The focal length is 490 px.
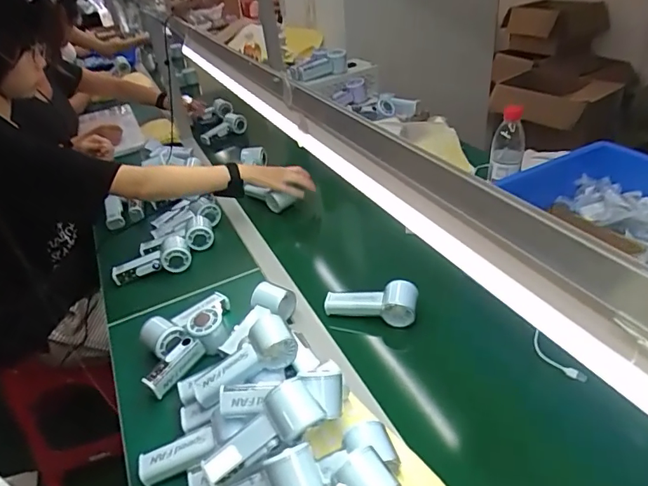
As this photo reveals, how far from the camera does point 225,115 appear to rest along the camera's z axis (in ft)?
5.067

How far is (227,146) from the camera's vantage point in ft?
4.758

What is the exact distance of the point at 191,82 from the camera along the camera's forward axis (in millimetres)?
2002

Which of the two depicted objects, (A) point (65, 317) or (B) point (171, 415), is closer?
(B) point (171, 415)

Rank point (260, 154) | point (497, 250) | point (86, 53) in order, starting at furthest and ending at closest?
point (86, 53), point (260, 154), point (497, 250)

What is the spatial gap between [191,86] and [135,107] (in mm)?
391

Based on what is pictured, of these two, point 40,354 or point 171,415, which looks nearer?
point 171,415

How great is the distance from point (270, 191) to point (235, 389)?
1.860ft

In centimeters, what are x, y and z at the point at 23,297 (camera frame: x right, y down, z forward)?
(-68.4, 12.3, 111.0)

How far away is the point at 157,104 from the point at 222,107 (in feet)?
0.784

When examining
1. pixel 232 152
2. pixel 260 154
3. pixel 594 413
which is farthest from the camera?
pixel 232 152

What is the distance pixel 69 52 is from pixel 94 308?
156.5 centimetres

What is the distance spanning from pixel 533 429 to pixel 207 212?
2.519 ft

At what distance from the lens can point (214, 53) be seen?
0.787 m

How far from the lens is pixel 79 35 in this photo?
7.285ft

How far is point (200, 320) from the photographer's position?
776mm

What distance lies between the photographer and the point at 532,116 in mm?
2684

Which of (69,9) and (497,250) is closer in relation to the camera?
(497,250)

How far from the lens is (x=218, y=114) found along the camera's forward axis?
1584 mm

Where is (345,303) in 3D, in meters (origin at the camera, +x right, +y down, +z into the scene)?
(0.037, 0.102, 0.819)

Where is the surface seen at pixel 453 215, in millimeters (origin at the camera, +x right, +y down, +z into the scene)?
(80, -17, 301)

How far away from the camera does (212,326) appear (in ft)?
2.525

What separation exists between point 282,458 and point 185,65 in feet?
6.106
